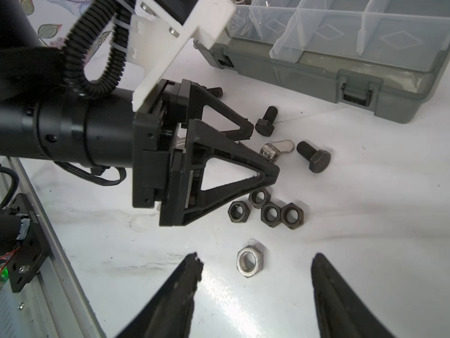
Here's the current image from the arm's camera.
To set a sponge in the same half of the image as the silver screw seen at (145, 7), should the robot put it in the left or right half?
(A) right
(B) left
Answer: B
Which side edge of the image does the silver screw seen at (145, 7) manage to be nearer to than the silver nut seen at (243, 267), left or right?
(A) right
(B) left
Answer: B
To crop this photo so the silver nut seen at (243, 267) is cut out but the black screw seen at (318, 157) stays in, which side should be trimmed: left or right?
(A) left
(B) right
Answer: A
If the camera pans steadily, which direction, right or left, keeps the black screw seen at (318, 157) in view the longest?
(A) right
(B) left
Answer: A
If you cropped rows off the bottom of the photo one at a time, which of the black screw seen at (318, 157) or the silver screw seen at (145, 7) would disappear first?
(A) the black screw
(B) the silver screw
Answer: A
